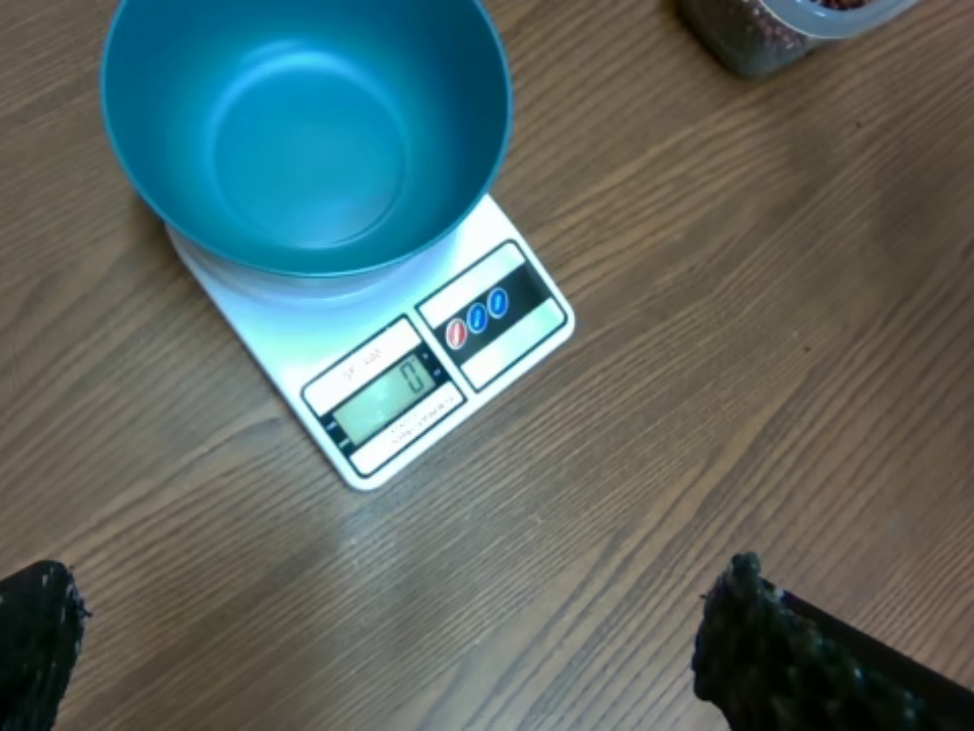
how far is the hand from the white scale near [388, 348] at the finger tips
A. 24.1cm
B. 7.0cm
C. 13.0cm
A.
what's the in-plane offset to the blue bowl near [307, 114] from the tool tip's line
A. right: 4.7cm, up: 4.1cm
B. right: 4.7cm, down: 4.1cm
C. left: 4.7cm, up: 4.1cm
D. left: 4.7cm, down: 4.1cm
C.
Give the along-axis distance from the fingertip plane to the blue bowl.
A. 27.9cm
B. 18.0cm
A.
